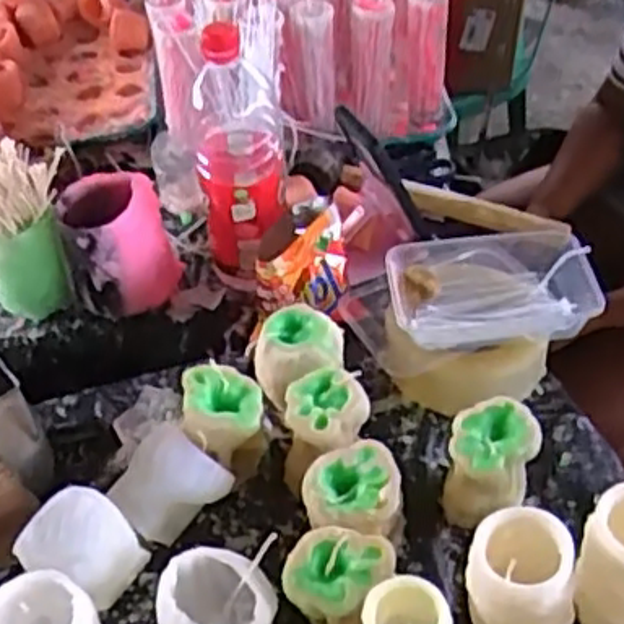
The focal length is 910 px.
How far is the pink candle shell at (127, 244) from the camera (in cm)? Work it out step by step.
Opposite edges: (98, 172), (142, 313)
Actual span ≈ 13.9 cm
Span in the image = √((142 − 98)² + (313 − 172)²) = 148 px
Depth = focal length × actual span / span in the image = 910 × 13.9 / 148 = 85.5 cm
